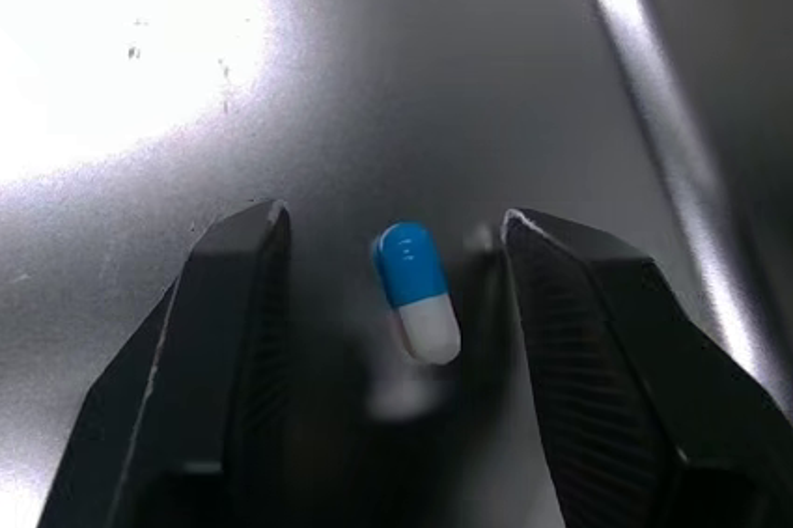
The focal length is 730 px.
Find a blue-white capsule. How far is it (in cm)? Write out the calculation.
Pixel: (407, 264)
Opposite edges: (395, 224), (441, 362)
Span in pixels = √((441 − 395)² + (362 − 224)²) = 145 px
Physical span ≈ 2.0 cm
Distance = focal length × physical span / span in pixels = 730 × 2.0 / 145 = 10.1 cm
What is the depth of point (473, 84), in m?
0.112
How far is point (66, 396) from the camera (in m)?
0.094
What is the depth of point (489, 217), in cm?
10.7
